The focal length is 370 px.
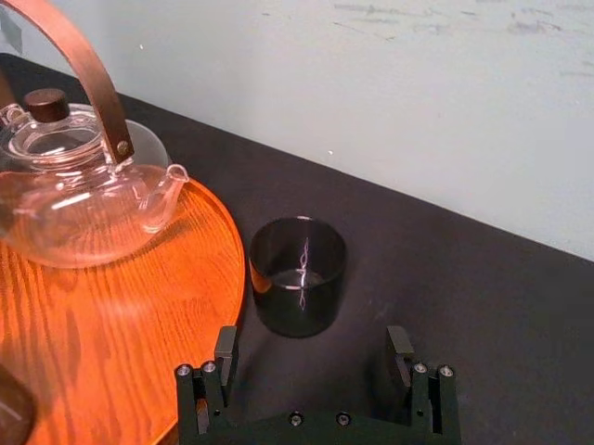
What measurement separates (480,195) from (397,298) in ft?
0.464

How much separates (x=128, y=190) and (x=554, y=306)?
0.337m

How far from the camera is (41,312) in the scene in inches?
10.42

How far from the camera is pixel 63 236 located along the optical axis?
26.4 centimetres

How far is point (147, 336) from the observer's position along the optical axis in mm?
251

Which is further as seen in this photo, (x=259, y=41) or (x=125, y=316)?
(x=259, y=41)

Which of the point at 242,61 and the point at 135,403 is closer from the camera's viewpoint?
the point at 135,403

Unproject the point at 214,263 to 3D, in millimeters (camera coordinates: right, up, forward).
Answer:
(-70, -29, 302)

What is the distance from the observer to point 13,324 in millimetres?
258

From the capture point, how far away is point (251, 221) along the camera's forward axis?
34.8 centimetres

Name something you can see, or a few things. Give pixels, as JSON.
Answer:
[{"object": "glass", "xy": [297, 274]}]

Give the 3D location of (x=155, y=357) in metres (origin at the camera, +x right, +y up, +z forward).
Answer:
(-0.095, -0.085, 0.240)

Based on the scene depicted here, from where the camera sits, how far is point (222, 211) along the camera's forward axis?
1.091 feet

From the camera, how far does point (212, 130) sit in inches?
18.99

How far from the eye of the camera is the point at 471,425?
215 millimetres

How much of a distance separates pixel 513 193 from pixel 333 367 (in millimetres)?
226

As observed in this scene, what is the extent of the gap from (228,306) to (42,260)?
0.148m

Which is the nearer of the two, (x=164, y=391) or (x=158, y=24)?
(x=164, y=391)
